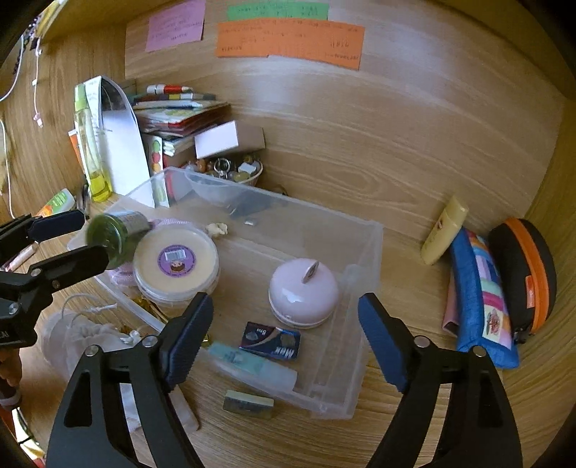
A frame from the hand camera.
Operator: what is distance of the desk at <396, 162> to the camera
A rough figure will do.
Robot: 25 cm.
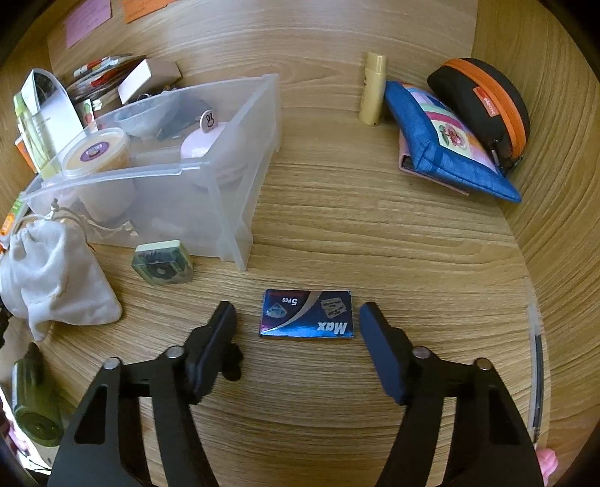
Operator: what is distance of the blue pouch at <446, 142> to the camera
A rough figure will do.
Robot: 14 cm.
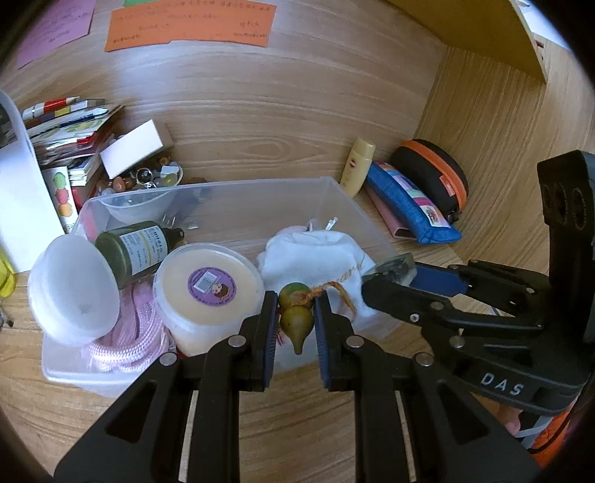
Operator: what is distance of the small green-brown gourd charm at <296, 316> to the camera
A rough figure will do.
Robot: 11 cm.
